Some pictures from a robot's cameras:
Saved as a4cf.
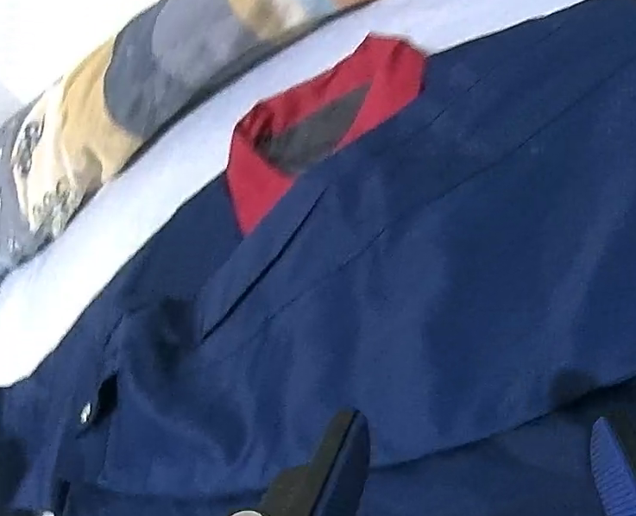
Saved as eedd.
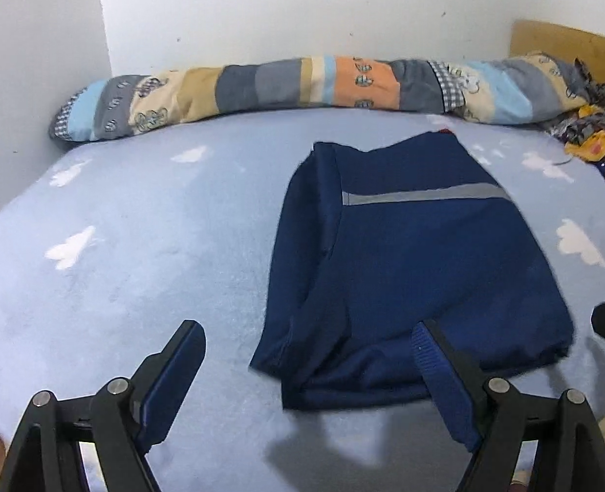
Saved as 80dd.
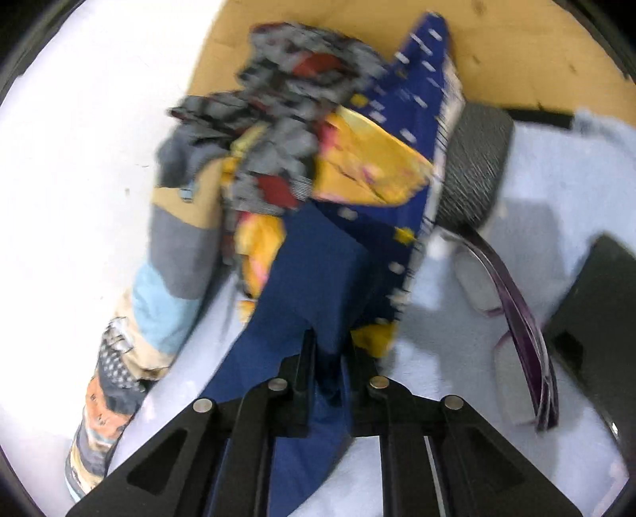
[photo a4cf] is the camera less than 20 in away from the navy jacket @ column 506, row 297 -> Yes
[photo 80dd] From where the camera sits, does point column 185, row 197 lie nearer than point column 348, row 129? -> No
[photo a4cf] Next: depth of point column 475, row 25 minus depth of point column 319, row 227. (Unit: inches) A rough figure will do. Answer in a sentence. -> The range offset of point column 475, row 25 beyond point column 319, row 227 is 2 in.
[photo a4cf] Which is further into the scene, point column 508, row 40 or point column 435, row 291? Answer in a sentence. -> Measured from the camera, the farther of point column 508, row 40 and point column 435, row 291 is point column 508, row 40.
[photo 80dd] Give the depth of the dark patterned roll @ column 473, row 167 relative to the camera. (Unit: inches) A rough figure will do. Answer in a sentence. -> The distance between the camera and the dark patterned roll @ column 473, row 167 comes out to 6 in.
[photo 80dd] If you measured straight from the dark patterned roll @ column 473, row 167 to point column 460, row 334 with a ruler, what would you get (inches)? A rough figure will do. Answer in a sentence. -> Taking depth into account, the dark patterned roll @ column 473, row 167 and point column 460, row 334 are 5 in apart.
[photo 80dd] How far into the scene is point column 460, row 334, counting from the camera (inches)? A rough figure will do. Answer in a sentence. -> Point column 460, row 334 is at a depth of 5 in.
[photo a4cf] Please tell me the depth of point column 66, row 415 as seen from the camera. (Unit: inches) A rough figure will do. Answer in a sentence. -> The distance between the lens and point column 66, row 415 is 15 in.
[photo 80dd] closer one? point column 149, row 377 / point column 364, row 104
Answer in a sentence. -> Of point column 149, row 377 and point column 364, row 104, the camera is closer to point column 364, row 104.
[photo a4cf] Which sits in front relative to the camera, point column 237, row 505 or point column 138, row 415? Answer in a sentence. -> Out of point column 237, row 505 and point column 138, row 415, closest to the camera is point column 237, row 505.
